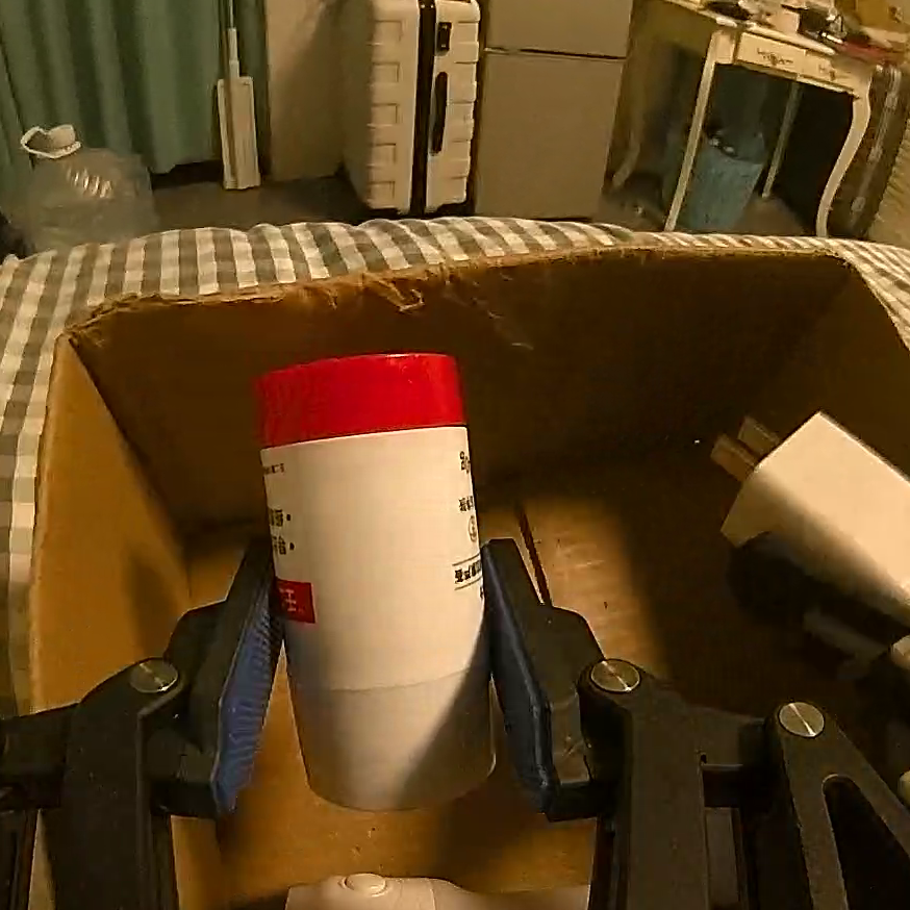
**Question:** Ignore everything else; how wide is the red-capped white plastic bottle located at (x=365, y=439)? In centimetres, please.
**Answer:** Around 3.3 centimetres, I'd say.

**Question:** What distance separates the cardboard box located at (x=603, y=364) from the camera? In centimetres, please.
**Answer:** Its depth is about 17.6 centimetres.

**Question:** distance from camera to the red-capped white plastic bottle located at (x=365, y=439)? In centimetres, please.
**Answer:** About 9.5 centimetres from the camera.

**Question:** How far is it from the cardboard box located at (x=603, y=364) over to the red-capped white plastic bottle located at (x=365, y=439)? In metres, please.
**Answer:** Just about 0.105 metres.

